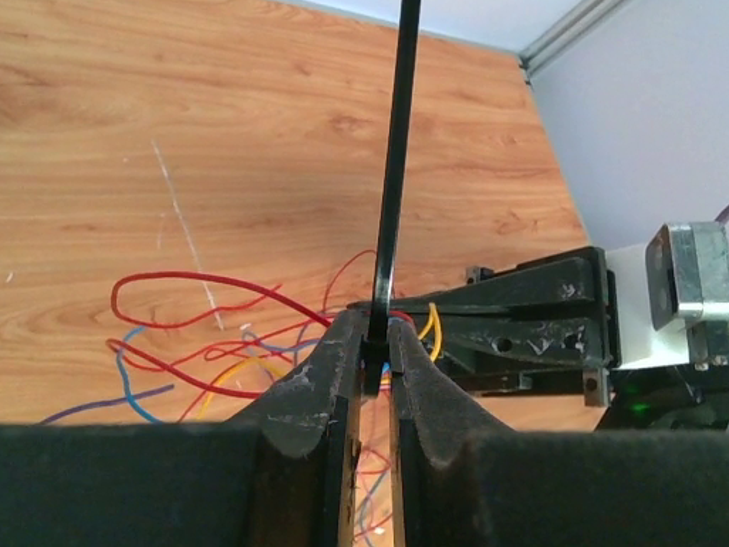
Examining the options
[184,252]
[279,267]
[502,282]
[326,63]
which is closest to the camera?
[502,282]

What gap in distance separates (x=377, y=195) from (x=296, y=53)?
17.5 centimetres

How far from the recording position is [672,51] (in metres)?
0.721

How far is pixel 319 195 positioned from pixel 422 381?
452 mm

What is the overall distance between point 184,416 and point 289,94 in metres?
0.330

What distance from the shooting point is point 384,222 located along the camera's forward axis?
13.5 centimetres

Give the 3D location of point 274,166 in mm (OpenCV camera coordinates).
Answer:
(-84, -100, 520)

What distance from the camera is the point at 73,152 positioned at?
42.1 cm

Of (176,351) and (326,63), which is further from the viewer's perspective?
(326,63)

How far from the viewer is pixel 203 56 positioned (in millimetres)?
518

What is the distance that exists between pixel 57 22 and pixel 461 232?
434 mm

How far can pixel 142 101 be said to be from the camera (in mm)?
468

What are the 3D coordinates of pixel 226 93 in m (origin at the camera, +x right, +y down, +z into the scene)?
(-0.129, -0.169, 0.517)

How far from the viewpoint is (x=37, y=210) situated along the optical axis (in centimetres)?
39.4

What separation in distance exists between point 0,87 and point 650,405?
501 millimetres

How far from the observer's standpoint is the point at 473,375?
312 millimetres

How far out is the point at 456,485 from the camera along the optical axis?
0.034m

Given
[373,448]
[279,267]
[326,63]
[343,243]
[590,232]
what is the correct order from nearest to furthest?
[373,448] → [279,267] → [343,243] → [326,63] → [590,232]

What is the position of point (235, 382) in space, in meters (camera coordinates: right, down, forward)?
(-0.099, 0.084, 0.429)

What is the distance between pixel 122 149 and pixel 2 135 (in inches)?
3.21

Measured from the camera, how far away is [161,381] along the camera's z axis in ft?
1.311

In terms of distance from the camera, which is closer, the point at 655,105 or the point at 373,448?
the point at 373,448
